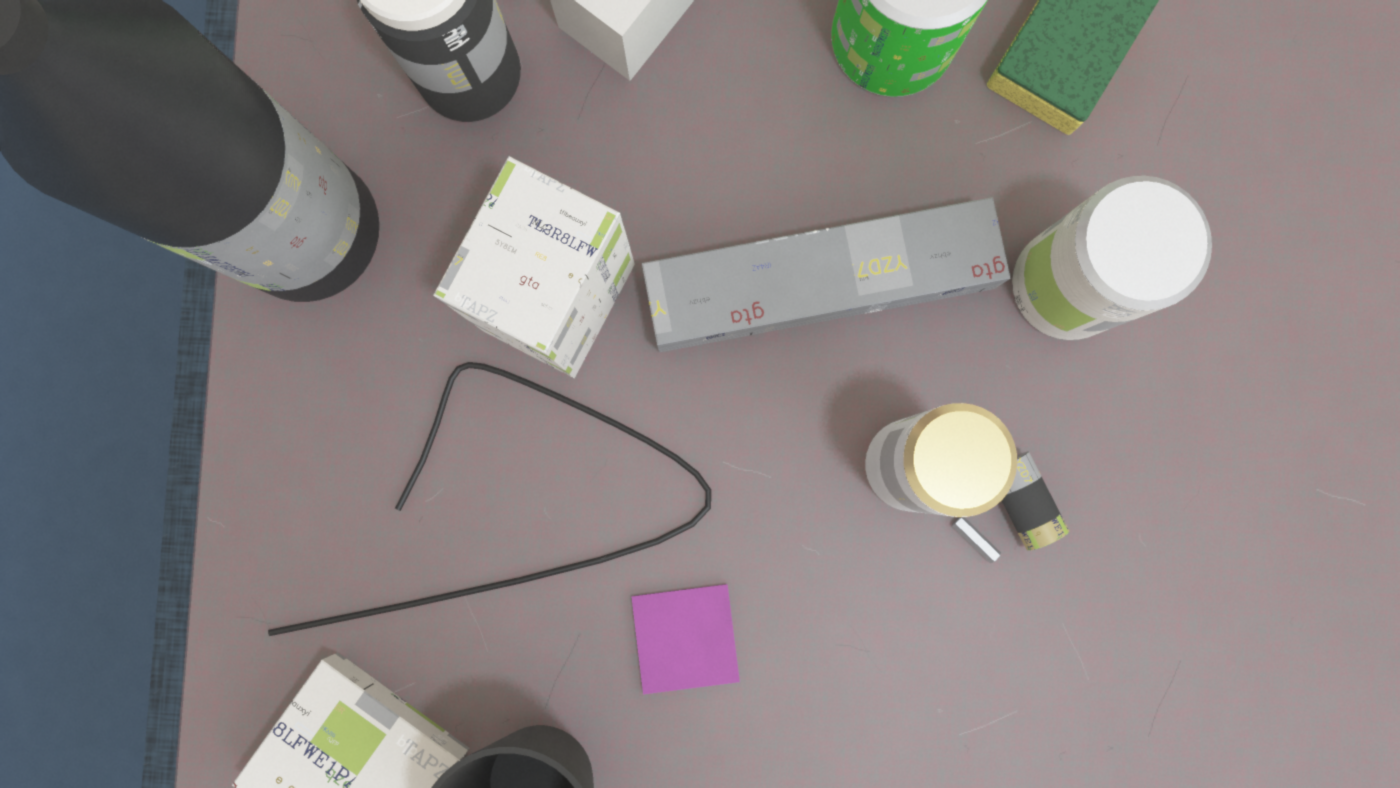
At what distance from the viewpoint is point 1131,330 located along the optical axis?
0.68 m

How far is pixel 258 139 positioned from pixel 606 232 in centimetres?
15.8

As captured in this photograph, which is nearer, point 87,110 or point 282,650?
point 87,110

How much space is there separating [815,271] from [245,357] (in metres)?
0.33

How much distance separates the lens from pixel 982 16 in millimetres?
691

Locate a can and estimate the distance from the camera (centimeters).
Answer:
[943, 461], 53.6 centimeters

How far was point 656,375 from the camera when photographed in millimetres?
674

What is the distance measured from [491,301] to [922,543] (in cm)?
28.7

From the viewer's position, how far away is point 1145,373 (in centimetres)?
67.4

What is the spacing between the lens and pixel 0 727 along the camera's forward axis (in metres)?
1.02

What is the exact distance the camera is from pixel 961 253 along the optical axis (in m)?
0.64

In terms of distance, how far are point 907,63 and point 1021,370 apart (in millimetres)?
187

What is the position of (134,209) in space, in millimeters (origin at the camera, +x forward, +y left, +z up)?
(455, 222, 73)

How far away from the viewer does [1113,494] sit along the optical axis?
66.8 centimetres

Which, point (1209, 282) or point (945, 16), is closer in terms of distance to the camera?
point (945, 16)

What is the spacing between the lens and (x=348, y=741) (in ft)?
2.06

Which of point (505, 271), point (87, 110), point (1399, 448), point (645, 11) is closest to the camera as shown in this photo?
point (87, 110)

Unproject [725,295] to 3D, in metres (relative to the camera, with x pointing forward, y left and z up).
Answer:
(0.641, -0.014, 0.055)
